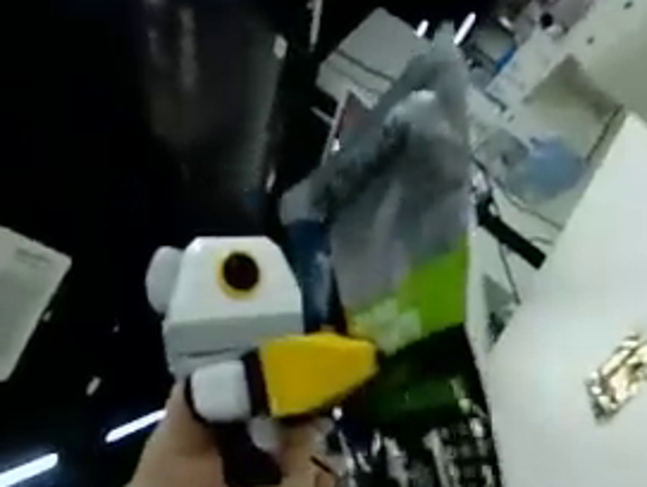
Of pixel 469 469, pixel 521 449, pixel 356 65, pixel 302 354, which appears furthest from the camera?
pixel 356 65

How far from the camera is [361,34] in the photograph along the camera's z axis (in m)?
4.852

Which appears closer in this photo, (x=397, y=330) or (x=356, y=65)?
(x=397, y=330)

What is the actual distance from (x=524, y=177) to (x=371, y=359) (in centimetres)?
383.3

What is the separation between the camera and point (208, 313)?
25.5 centimetres

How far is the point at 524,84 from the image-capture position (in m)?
3.404

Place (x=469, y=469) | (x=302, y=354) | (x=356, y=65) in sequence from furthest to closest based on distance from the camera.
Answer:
(x=356, y=65)
(x=302, y=354)
(x=469, y=469)

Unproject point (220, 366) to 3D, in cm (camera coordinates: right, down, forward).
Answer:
(-4.3, 4.7, 19.6)

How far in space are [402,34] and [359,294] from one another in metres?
5.209

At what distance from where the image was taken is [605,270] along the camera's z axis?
442 millimetres

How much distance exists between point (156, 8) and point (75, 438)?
5174 millimetres

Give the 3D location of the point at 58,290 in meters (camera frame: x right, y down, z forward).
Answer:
(-1.897, 0.268, 3.161)

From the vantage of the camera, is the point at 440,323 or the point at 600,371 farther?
the point at 600,371

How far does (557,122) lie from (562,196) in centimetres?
57.6

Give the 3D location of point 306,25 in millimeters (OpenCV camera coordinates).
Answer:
(-264, -1984, 4342)

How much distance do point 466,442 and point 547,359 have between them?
1.254ft

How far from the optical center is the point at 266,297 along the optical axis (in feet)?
0.884

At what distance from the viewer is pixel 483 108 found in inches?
152.43

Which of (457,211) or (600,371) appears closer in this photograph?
(457,211)

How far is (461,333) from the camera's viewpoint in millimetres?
115

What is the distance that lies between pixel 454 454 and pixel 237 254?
0.599 feet

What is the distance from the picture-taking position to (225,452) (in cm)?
25.6

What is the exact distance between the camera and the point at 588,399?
0.326 m
